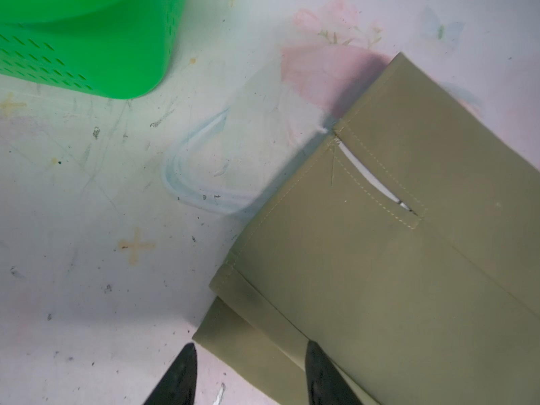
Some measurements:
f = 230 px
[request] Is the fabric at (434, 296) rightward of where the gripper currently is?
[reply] Yes.
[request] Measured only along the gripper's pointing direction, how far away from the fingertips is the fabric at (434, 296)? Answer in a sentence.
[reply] Only counting the approach direction, the fabric at (434, 296) is forward of the fingertip plane by 2.1 inches.
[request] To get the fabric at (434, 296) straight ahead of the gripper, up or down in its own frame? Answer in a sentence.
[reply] To aim directly at the fabric at (434, 296), the end effector must shift, in its own frame, down.
